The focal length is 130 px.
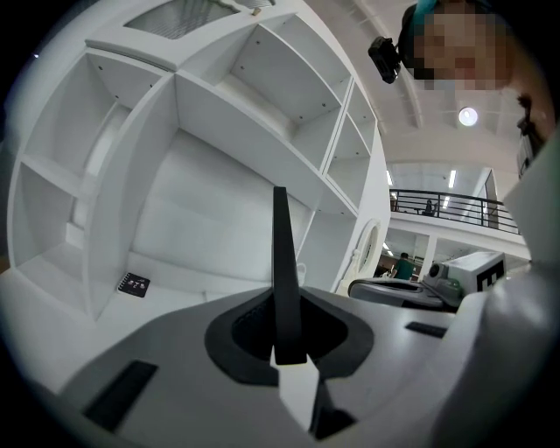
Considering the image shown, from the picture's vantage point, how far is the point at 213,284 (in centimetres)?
44.1

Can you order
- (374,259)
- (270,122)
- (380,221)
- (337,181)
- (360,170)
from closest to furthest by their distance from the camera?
1. (270,122)
2. (360,170)
3. (337,181)
4. (380,221)
5. (374,259)

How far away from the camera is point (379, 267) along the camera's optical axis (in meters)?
5.730

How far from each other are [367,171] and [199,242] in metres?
0.752

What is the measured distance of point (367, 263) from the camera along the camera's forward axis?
1.384 meters

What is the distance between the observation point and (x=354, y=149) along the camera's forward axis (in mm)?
532

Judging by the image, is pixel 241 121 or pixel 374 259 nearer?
pixel 241 121

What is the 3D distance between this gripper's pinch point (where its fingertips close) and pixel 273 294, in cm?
2.6

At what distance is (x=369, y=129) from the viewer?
1.843ft

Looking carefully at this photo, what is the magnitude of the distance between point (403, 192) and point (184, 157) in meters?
6.145

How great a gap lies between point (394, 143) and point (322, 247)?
5.699 m

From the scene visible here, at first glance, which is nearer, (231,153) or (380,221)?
(231,153)

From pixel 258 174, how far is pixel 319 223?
0.371m

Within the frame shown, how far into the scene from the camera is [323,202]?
519 millimetres

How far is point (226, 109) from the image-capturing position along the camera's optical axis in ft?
0.657

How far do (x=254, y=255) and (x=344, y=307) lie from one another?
20.44 inches

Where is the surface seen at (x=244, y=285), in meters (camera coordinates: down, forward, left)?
(0.268, 0.520, 0.159)

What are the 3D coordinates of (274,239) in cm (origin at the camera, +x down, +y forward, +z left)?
(1.4, 11.4, 0.7)

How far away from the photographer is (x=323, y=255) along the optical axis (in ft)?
1.873

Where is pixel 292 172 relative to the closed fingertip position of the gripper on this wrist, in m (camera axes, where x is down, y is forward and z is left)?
(-0.203, 0.268, -0.024)

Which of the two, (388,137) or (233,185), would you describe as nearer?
(233,185)

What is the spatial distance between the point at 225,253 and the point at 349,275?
1068 millimetres

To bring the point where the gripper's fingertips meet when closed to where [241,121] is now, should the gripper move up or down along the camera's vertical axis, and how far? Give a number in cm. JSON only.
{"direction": "up", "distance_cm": 26.3}

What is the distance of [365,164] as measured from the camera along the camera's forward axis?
1.747ft

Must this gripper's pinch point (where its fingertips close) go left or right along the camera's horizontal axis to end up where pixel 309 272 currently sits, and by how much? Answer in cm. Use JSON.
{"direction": "right", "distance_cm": 12.0}

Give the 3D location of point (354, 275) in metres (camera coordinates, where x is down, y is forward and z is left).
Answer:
(0.498, 1.116, -0.693)

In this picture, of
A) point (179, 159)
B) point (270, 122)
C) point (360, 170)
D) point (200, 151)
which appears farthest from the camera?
point (360, 170)
